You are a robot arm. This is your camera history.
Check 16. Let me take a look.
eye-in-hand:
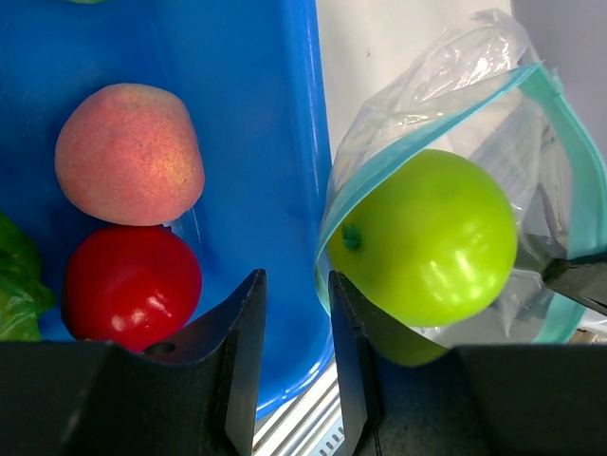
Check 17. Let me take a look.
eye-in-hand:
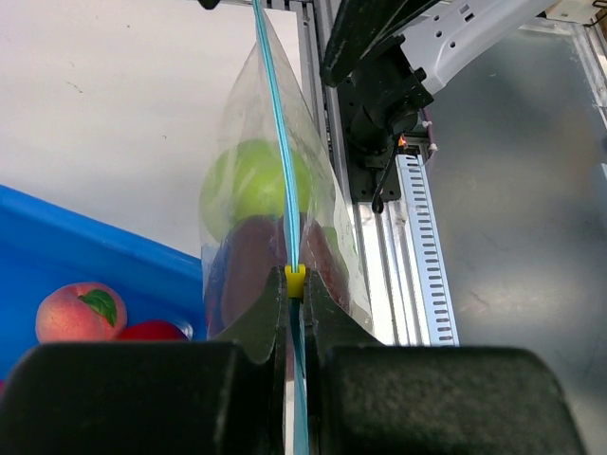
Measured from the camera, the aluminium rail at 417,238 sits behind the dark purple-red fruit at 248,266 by 13 in.
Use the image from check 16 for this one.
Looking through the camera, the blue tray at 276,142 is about 7 in away.
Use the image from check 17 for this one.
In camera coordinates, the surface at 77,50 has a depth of 19 in.
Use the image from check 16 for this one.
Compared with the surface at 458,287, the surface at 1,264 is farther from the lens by 2 in.
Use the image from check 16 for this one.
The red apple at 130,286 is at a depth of 8 in.
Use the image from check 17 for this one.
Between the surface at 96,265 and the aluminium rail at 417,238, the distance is 15 in.
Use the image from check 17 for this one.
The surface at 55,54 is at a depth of 19 in.
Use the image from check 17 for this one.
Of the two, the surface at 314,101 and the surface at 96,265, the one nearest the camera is the surface at 96,265.
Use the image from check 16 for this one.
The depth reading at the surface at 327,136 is 7 in.
